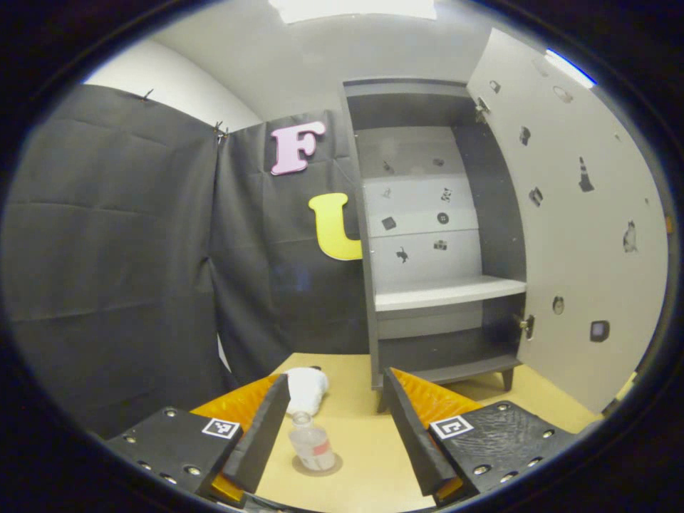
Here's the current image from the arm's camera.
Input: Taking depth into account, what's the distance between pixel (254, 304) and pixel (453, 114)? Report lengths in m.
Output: 1.142
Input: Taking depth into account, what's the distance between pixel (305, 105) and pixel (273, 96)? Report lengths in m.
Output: 0.394
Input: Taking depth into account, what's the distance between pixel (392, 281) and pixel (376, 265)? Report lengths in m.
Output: 0.081
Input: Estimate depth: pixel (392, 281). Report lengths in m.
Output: 0.722
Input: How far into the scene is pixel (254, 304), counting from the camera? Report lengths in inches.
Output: 36.2
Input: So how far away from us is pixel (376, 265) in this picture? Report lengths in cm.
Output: 73.4
